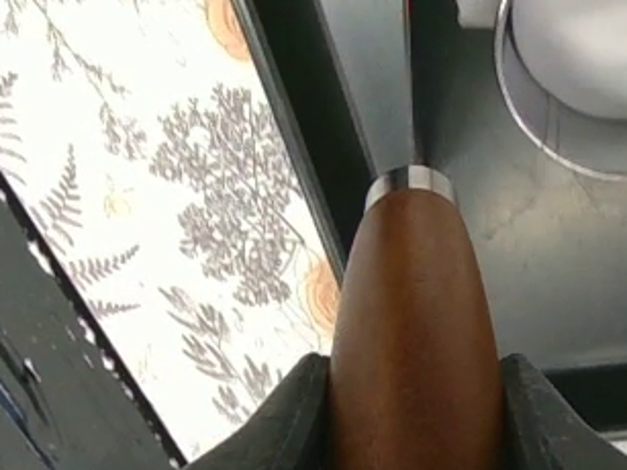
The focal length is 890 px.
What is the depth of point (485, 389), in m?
0.124
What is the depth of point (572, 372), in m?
0.318
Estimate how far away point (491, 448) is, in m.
0.116
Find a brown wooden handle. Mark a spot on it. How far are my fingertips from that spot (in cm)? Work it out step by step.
Where the fingertips would meet: at (416, 370), depth ≈ 14.9 cm
Brown wooden handle: at (415, 379), depth ≈ 12.1 cm
Forward = object depth - fingertip depth = 12.1 - 14.9 = -2.8 cm
Right of the fingertips ≈ 0.0 cm
Down from the fingertips ≈ -0.2 cm
Distance = sqrt(forward^2 + right^2 + down^2) = sqrt((-2.8)^2 + 0.0^2 + (-0.2)^2) = 2.8 cm
